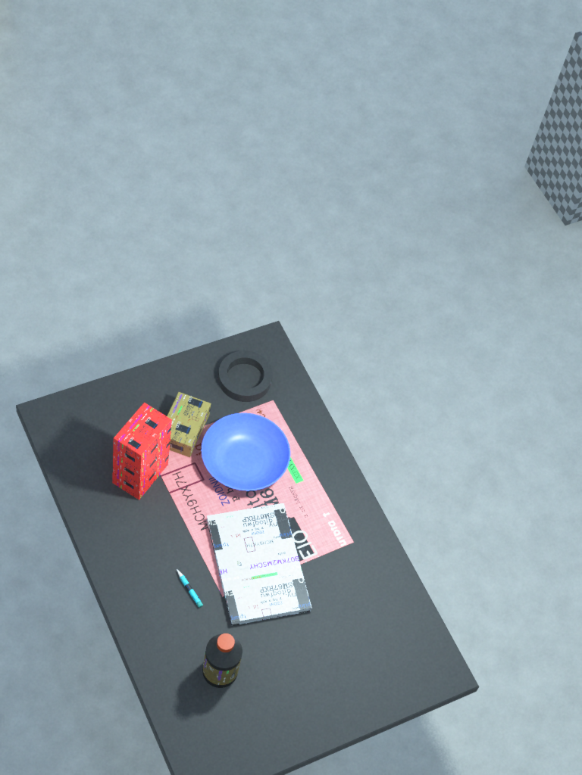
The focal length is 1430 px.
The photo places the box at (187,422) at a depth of 9 feet.
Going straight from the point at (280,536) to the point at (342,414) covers 3 feet.
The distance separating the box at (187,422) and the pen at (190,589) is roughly 1 foot.
